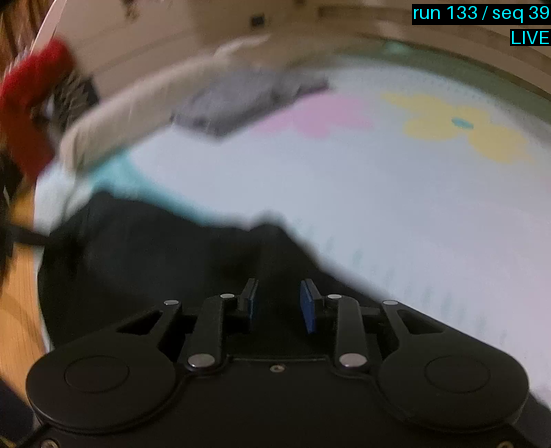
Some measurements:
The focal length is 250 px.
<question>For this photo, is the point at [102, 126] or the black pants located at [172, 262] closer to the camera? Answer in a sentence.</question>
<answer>From the camera's viewpoint, the closer of the point at [102, 126] and the black pants located at [172, 262] is the black pants located at [172, 262].</answer>
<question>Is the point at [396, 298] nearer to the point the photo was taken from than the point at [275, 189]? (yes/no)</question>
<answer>Yes</answer>
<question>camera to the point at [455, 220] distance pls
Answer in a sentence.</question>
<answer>As far as I can tell, the point at [455, 220] is 0.232 m from the camera.</answer>
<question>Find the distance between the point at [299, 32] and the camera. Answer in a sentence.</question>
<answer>The distance between the lens and the point at [299, 32] is 0.792 m.</answer>
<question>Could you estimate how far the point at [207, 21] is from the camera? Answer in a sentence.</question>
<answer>In this image, the depth of the point at [207, 21] is roughly 0.708 m.</answer>
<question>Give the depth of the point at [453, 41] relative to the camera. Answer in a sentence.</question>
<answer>Relative to the camera, the point at [453, 41] sits at a depth of 0.614 m.</answer>
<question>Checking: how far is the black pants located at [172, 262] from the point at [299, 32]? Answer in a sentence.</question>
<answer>The point at [299, 32] lies at a distance from the black pants located at [172, 262] of about 0.985 m.</answer>
